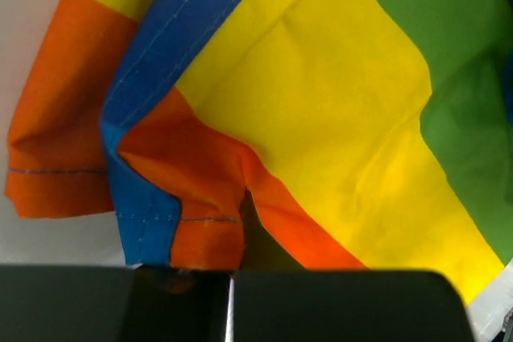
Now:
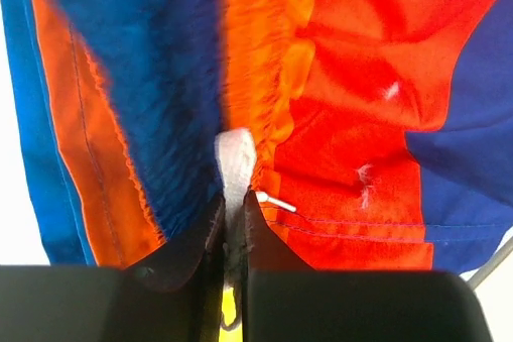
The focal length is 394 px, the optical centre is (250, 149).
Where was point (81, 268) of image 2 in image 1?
on the gripper
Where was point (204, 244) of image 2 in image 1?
on the gripper
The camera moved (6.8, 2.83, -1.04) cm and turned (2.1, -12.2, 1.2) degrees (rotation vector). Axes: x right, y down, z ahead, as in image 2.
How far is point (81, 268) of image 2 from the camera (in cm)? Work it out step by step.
In image 1: it moves with the camera, so can't triangulate
Depth ≈ 3.3 cm
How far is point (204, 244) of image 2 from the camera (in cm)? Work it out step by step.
In image 1: it moves with the camera, so can't triangulate
Depth ≈ 9.2 cm
